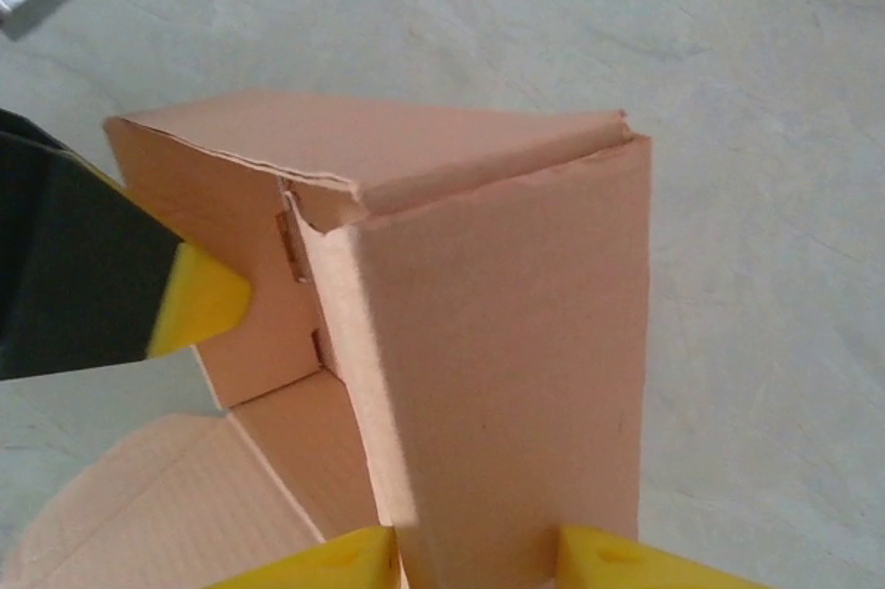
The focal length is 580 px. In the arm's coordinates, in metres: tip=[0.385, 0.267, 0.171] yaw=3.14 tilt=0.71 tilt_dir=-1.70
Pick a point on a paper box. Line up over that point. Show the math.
Paper box: pixel (429, 373)
Where the gripper would land: (476, 557)
Gap right in the image: about -0.009 m
Gap up in the image: about 0.025 m
Image right, in the arm's axes = (cos(yaw), sin(yaw)) = (cos(3.14), sin(3.14)) = (-1.000, 0.002)
Image up, in the arm's axes = (-sin(yaw), cos(yaw)) = (-0.002, -1.000)
Move = gap right * image right + gap up * image up = -0.009 * (-1.000, 0.002) + 0.025 * (-0.002, -1.000) = (0.009, -0.025) m
New position = tip + move = (0.385, 0.267) + (0.009, -0.025) = (0.394, 0.242) m
Length of the move = sqrt(0.009^2 + (-0.025)^2) = 0.027 m
Lined up before moving (within 0.02 m)? 0.027 >= 0.02, so no
